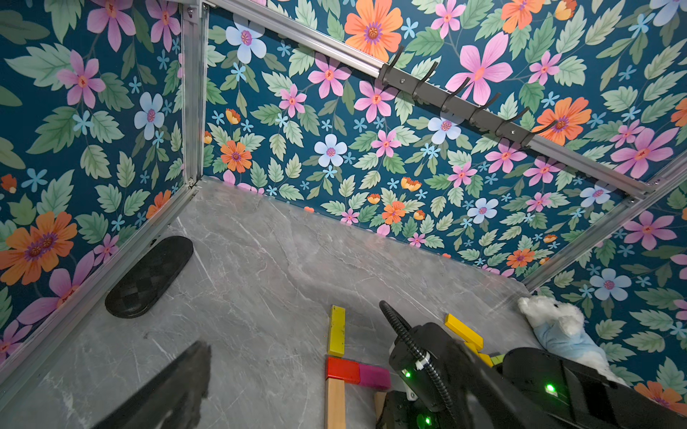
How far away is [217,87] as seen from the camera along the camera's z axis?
57.3 centimetres

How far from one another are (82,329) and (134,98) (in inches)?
14.04

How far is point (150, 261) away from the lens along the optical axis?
409mm

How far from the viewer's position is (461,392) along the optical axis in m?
0.086

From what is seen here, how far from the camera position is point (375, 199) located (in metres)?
0.723

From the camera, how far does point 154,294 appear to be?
0.381 metres

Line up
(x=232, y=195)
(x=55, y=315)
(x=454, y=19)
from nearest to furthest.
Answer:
(x=55, y=315)
(x=454, y=19)
(x=232, y=195)

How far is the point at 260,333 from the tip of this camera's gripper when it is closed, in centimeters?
38.1

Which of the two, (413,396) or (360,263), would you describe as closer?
(413,396)

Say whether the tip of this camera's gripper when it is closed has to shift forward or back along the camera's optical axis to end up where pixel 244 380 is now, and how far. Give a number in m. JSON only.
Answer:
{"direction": "forward", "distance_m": 0.271}

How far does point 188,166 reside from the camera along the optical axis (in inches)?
26.10

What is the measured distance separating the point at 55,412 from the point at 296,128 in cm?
59.2

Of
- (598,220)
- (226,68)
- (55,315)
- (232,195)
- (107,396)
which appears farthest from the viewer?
(598,220)

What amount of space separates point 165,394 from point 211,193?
0.642 m

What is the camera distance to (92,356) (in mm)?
324

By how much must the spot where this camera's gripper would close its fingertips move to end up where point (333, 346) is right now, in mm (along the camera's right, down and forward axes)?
(3, 174, 345)

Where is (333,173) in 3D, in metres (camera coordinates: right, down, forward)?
(0.003, -0.113, 0.684)

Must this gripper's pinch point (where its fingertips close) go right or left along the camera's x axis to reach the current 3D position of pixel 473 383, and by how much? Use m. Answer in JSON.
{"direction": "right", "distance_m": 0.051}

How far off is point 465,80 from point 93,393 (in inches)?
31.28

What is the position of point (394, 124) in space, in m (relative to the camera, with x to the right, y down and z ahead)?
(0.156, -0.215, 0.602)

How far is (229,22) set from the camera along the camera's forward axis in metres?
0.501

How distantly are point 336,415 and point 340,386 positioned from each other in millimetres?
38

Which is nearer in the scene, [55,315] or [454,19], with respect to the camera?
[55,315]

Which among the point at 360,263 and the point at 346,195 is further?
the point at 346,195

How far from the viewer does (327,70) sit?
0.542 meters

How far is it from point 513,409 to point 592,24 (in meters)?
0.712

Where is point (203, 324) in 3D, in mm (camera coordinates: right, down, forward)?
(-215, 170, 403)
